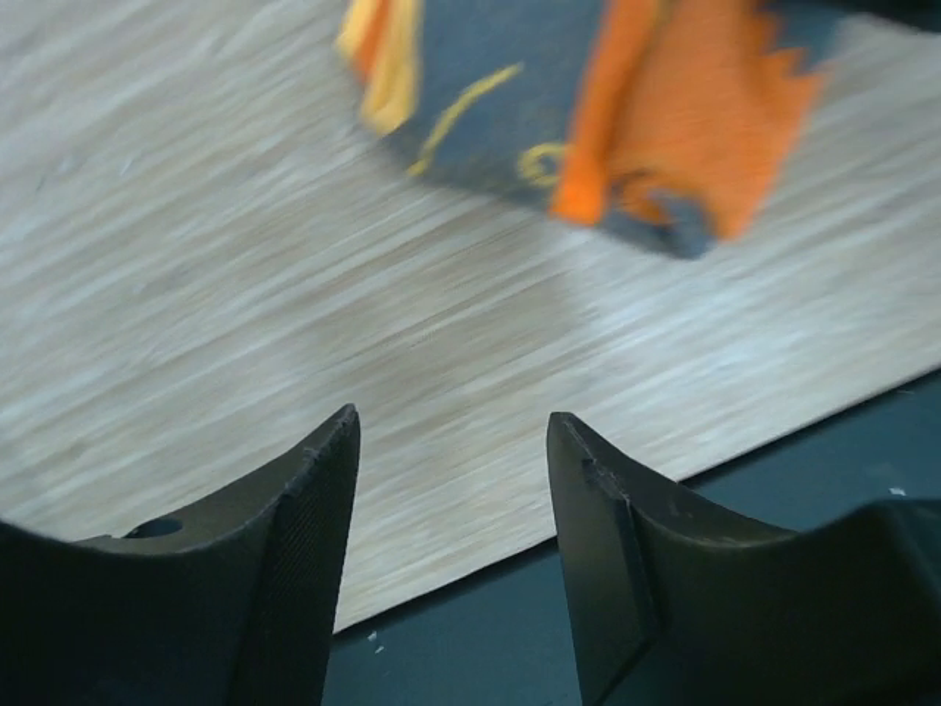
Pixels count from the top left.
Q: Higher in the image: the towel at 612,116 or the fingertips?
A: The towel at 612,116.
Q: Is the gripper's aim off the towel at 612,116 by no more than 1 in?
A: No.
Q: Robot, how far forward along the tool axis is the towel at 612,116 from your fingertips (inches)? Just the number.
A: 3.5
